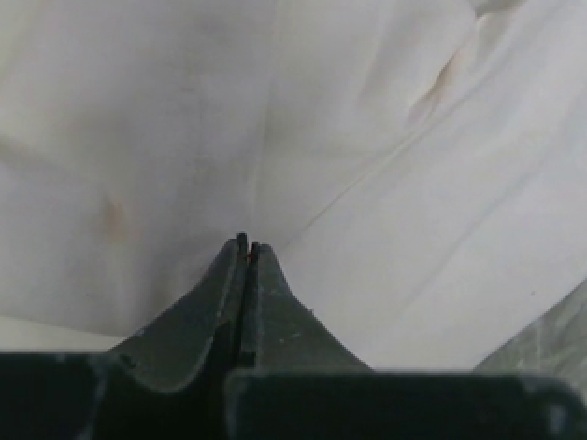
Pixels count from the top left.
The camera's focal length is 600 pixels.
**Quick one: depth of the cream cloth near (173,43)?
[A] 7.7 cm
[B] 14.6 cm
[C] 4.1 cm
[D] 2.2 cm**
B

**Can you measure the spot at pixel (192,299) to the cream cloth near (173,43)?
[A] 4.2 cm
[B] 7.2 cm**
B

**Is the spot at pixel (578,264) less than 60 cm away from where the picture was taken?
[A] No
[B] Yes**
B

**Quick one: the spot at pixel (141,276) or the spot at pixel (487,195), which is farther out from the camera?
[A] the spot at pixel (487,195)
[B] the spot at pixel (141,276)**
A

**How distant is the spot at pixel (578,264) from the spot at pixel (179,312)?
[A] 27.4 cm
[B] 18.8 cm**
B

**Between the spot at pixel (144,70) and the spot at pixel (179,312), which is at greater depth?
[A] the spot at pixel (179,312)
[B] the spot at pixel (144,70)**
B

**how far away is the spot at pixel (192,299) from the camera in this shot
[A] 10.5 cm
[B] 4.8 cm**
A

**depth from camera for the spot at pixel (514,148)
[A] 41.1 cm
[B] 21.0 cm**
B

